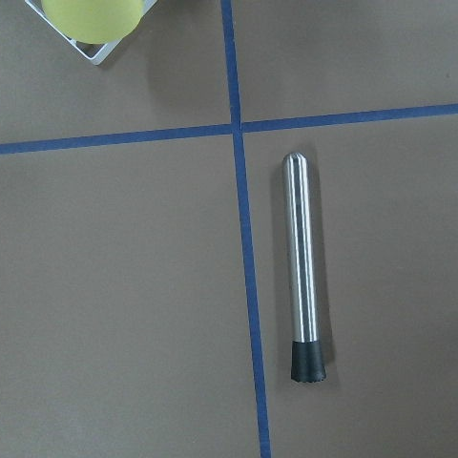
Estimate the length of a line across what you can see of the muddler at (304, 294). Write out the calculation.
True size ≈ 20.6 cm
Opposite edges: (300, 152), (308, 381)
Size in pixels = √((308 - 300)² + (381 - 152)²) = 229 px
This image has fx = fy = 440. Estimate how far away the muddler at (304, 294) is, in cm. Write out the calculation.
Depth = focal length × true size / size in pixels = 440 × 20.6 / 229 = 39.6 cm
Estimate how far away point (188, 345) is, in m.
0.42
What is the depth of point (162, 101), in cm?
42.2
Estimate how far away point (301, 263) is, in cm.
40.6
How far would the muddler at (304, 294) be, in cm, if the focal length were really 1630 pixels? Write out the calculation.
Depth = focal length × true size / size in pixels = 1630 × 20.6 / 229 = 146.6 cm
